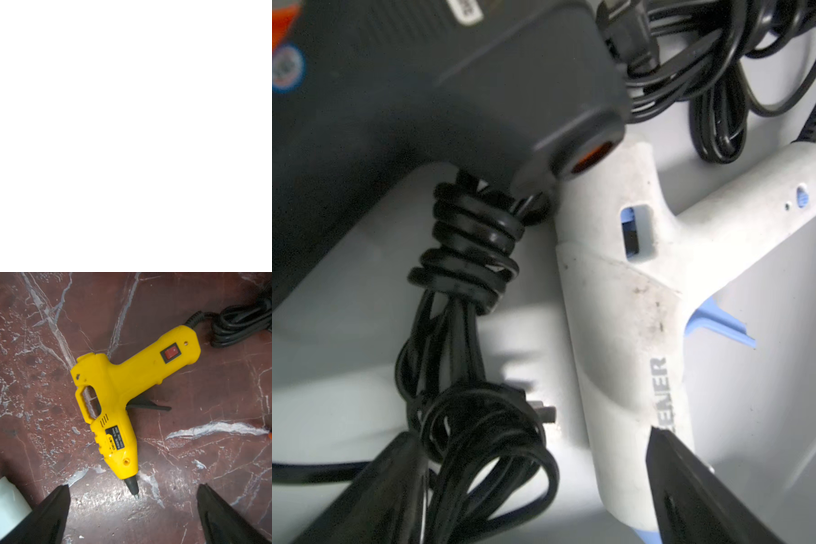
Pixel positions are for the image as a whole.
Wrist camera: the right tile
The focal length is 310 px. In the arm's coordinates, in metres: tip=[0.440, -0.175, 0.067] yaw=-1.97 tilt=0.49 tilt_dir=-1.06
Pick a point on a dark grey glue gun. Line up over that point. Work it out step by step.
Dark grey glue gun: pixel (362, 117)
Where the gripper would land: (532, 443)
Error right in the image ≈ -0.042 m
Error up in the image ≈ 0.084 m
Image right, in the arm's axes = (cos(yaw), sin(yaw)) = (cos(-1.97), sin(-1.97)) = (-0.389, -0.921)
Image up, in the arm's axes = (-sin(yaw), cos(yaw)) = (0.921, -0.389)
Move = error right × image right + error up × image up = -0.042 × (-0.389, -0.921) + 0.084 × (0.921, -0.389) = (0.094, 0.006) m
Target = tip + move = (0.440, -0.175) + (0.094, 0.006) = (0.534, -0.169) m
Length of the move = √(0.094² + 0.006²) = 0.094 m
Lined up already (within 0.02 m)? 0.094 ≥ 0.02, so no
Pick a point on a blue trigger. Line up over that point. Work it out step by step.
Blue trigger: pixel (717, 319)
Where the gripper would land: (532, 443)
Error right in the image ≈ 0.095 m
Error up in the image ≈ 0.026 m
Image right, in the arm's axes = (cos(yaw), sin(yaw)) = (cos(-1.97), sin(-1.97)) = (-0.389, -0.921)
Image up, in the arm's axes = (-sin(yaw), cos(yaw)) = (0.921, -0.389)
Move = error right × image right + error up × image up = 0.095 × (-0.389, -0.921) + 0.026 × (0.921, -0.389) = (-0.013, -0.098) m
Target = tip + move = (0.440, -0.175) + (-0.013, -0.098) = (0.427, -0.273) m
Length of the move = √((-0.013)² + (-0.098)²) = 0.099 m
Lined up already (within 0.02 m)? 0.099 ≥ 0.02, so no
